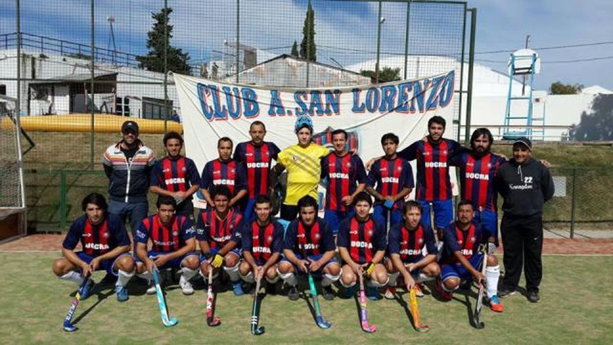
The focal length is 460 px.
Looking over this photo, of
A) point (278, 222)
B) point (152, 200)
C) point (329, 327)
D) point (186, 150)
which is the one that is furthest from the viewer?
point (152, 200)

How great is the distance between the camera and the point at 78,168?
912cm

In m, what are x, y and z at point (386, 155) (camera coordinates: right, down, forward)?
(0.90, -0.19, 5.13)

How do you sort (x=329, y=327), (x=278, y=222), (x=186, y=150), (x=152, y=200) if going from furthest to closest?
1. (x=152, y=200)
2. (x=186, y=150)
3. (x=278, y=222)
4. (x=329, y=327)

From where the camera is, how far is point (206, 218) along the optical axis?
477 cm

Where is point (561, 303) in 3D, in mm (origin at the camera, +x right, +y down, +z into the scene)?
(2544, 1304, 4574)

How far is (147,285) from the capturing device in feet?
16.2

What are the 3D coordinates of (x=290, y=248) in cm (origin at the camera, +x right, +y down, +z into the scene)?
(-16, 74, 448)

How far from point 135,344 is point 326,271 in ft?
5.91

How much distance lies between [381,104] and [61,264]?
16.1 ft

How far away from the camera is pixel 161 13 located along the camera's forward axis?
790cm

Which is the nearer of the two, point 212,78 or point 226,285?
point 226,285

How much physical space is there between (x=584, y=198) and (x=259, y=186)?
798 cm

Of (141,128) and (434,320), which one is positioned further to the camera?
(141,128)

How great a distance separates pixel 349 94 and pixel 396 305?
372 cm

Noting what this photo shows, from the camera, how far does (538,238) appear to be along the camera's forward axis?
468cm

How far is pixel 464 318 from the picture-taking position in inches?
163

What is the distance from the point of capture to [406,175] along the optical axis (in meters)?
5.11

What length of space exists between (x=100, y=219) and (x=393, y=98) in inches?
182

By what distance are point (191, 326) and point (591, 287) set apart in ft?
14.2

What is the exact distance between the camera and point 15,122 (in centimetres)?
742

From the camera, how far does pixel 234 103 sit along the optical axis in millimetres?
7086

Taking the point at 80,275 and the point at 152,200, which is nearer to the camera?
the point at 80,275
